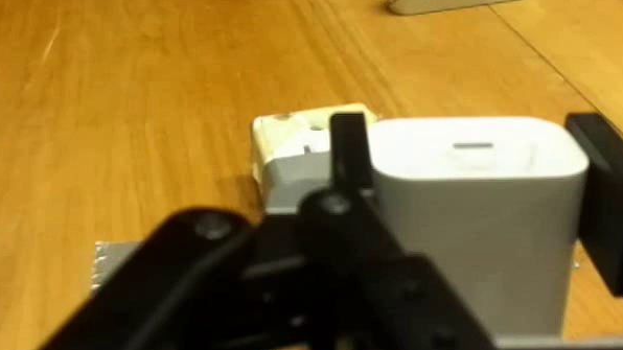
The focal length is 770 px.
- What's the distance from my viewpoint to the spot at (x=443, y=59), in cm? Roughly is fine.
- 37 cm.
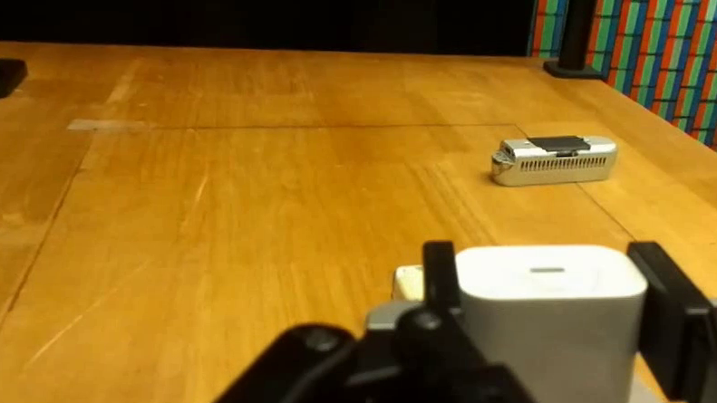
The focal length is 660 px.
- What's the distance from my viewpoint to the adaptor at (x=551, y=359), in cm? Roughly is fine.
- 15 cm.
